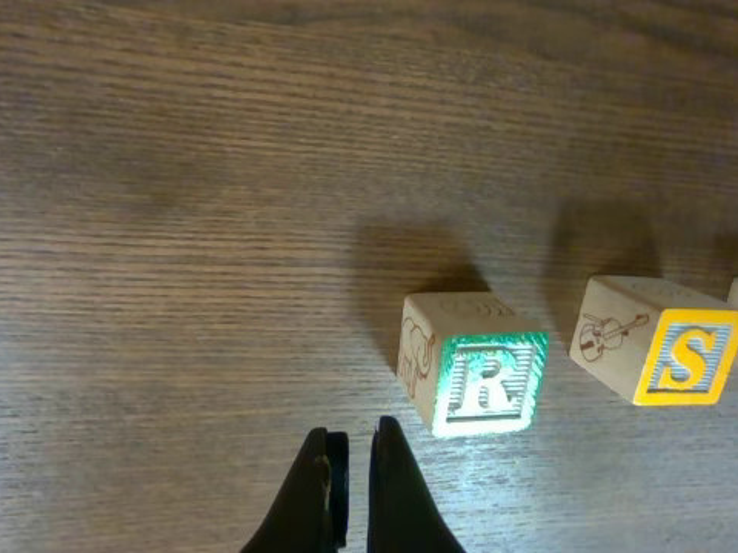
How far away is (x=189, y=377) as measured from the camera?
0.143 m

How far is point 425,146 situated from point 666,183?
83 millimetres

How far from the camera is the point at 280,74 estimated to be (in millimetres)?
126

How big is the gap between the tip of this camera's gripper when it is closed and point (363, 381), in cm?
6.3

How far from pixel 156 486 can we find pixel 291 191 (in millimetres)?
101

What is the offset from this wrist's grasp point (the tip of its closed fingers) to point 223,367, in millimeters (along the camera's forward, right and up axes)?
(50, -37, 7)

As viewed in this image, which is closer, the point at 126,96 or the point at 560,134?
the point at 126,96

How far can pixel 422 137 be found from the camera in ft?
0.458

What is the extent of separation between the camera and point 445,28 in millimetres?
133

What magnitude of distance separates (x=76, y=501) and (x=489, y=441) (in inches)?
5.35

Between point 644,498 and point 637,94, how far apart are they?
0.518 ft

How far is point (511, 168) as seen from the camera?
149 millimetres

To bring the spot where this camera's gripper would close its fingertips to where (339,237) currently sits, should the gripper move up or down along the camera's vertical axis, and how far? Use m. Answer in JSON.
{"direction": "up", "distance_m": 0.045}

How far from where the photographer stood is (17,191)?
0.386ft

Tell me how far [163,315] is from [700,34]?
176mm

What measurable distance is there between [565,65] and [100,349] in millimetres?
153

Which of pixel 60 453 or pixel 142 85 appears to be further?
pixel 60 453

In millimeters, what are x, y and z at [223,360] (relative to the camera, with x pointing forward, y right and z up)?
(144, -43, -25)

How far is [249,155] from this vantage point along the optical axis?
12.9 centimetres

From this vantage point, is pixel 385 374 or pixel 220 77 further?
pixel 385 374

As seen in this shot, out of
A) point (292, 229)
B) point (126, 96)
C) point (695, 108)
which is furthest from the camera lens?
point (695, 108)

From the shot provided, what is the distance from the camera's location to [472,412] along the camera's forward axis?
0.136 meters

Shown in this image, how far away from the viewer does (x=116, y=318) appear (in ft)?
0.436

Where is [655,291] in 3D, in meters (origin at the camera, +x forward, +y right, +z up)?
(0.157, 0.088, -0.004)

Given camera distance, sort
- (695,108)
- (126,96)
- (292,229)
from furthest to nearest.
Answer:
(695,108)
(292,229)
(126,96)

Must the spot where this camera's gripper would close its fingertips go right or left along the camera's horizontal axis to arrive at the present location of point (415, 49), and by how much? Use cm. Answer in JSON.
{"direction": "right", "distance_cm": 1.9}

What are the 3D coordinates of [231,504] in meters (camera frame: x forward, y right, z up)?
(0.160, -0.045, -0.075)
